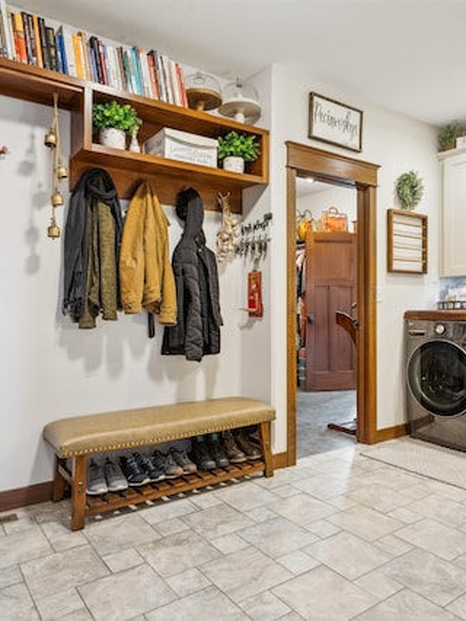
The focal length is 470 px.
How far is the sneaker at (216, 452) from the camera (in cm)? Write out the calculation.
Edges: (210, 433), (223, 466)
Real size parallel to the image plane ~ 21.8 cm
Size in the image = sqrt((223 - 210)**2 + (466 - 433)**2) = 35 px
Distance from the camera = focal length * real size / size in the image = 470 * 21.8 / 35 = 292.7 cm
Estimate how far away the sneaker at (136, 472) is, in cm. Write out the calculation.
Edges: (125, 455), (141, 485)
Real size parallel to the image plane ~ 18.9 cm
Size in the image = sqrt((141 - 125)**2 + (485 - 455)**2) = 34 px
Distance from the camera = focal length * real size / size in the image = 470 * 18.9 / 34 = 261.3 cm
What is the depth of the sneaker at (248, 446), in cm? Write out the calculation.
Edges: (236, 430), (256, 459)
Real size parallel to the image plane ~ 22.9 cm
Size in the image = sqrt((256 - 236)**2 + (459 - 430)**2) = 35 px
Distance from the camera = focal length * real size / size in the image = 470 * 22.9 / 35 = 307.5 cm
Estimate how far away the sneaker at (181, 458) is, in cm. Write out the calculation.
Edges: (171, 447), (193, 473)
Real size parallel to the image plane ~ 20.5 cm
Size in the image = sqrt((193 - 171)**2 + (473 - 447)**2) = 34 px
Distance from the camera = focal length * real size / size in the image = 470 * 20.5 / 34 = 283.4 cm
